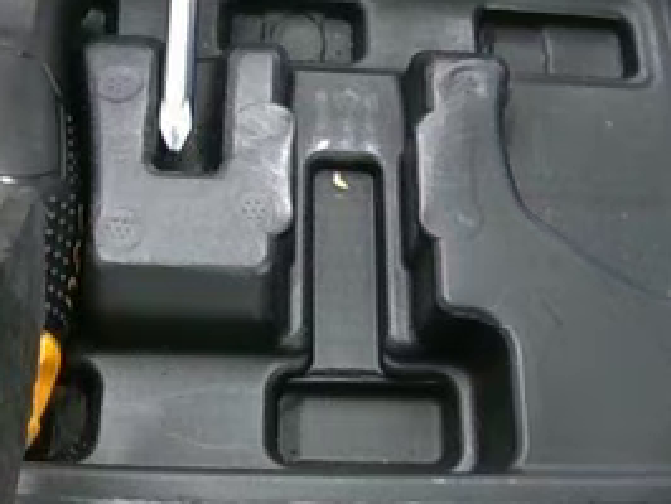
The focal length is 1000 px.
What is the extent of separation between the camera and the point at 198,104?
155mm

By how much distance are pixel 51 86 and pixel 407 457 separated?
75mm

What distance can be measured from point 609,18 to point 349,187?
0.206 feet

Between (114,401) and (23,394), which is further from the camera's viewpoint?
(114,401)

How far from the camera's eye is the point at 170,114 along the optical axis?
0.483 feet

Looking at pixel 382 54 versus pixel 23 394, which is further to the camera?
pixel 382 54

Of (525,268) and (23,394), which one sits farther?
(525,268)

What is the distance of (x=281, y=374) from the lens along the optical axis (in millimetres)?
145

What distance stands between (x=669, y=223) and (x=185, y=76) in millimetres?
83

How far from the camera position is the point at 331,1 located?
17.9 cm

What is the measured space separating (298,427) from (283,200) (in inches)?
1.32

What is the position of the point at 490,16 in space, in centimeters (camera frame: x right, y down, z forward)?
(2.8, -4.3, 18.3)

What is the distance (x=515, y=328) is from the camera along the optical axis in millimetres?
142

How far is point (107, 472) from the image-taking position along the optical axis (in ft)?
0.399

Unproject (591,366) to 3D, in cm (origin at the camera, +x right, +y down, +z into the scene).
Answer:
(3.6, 1.6, 14.1)

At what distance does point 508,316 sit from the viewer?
0.142 m

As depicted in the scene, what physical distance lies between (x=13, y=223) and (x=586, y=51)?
0.409 ft

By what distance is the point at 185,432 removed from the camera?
13.9 centimetres

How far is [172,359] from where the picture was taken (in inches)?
5.66

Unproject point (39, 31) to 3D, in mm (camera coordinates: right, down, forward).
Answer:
(-44, -33, 147)
